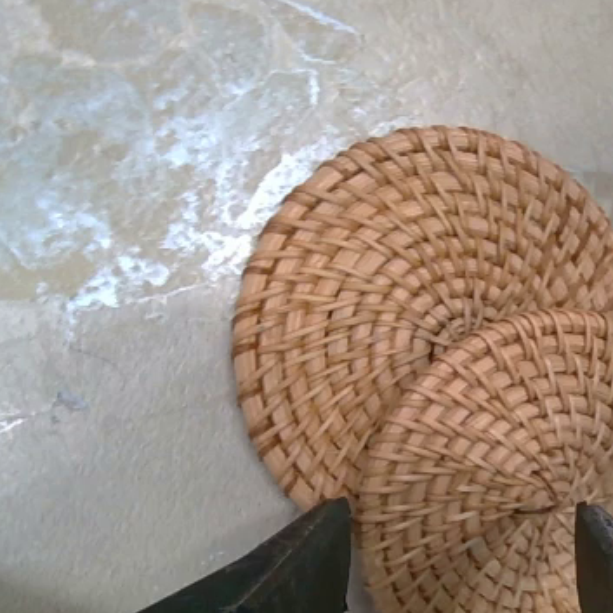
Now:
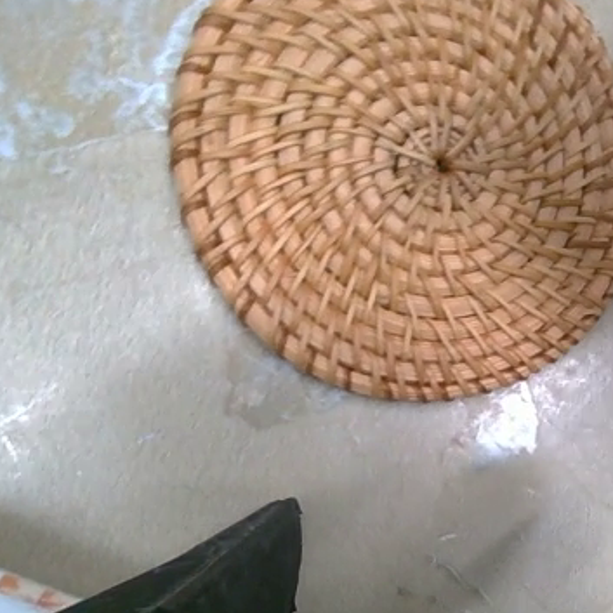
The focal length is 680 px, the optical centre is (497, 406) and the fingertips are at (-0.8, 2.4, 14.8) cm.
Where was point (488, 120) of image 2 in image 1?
[516, 310]
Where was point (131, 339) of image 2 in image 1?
[208, 466]
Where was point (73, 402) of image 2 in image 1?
[154, 523]
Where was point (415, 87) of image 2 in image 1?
[453, 283]
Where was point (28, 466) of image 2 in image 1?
[108, 585]
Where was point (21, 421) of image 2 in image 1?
[106, 542]
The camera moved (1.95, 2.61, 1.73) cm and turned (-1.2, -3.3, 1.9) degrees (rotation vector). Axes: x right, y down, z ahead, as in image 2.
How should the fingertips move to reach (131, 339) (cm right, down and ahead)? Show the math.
Match in image 1: (208, 466)
Lens distortion: small
With the camera's turn undone = (208, 466) rotated by (1.2, 3.3, -1.9) degrees = (255, 459)
Parallax in x = 255 − 131 = 124 px
Pixels from centre = 255 − 497 = -242 px
Depth = (focal length × move right − pixels from centre × move ahead) / parallax = (680 × 1.95 − (-242) × 1.73) / 124 = (1326 − (-418.66)) / 124 = 1744.66 / 124 = 14.1 cm
Right of the camera = (x − centre x) × depth / focal length = (131 − 497) × 14.1 / 680 = -7.6 cm
Down from the camera = (y − centre y) × depth / focal length = (339 − 406) × 14.1 / 680 = -1.4 cm
Offset = (right, down, depth) − fingertips = (-7.6, -1.4, 14.1) − (-0.8, 2.4, 14.8) = (-6.8, -3.8, -0.7) cm
Between the fingers? no
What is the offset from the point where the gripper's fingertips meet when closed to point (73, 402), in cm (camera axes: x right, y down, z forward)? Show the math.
Match in image 1: (154, 523)
Lens distortion: small
With the camera's turn undone = (154, 523) rotated by (1.2, 3.3, -1.9) degrees = (207, 516)
Parallax in x = 207 − 73 = 134 px
Pixels from centre = 207 − 497 = -290 px
Depth = (focal length × move right − pixels from centre × move ahead) / parallax = (680 × 1.95 − (-290) × 1.73) / 134 = (1326 − (-501.7)) / 134 = 1827.7 / 134 = 13.6 cm
Right of the camera ≈ -8.6 cm
Down from the camera ≈ -0.1 cm
Offset = (right, down, depth) − fingertips = (-8.6, -0.1, 13.6) − (-0.8, 2.4, 14.8) = (-7.8, -2.5, -1.2) cm
Between the fingers? no
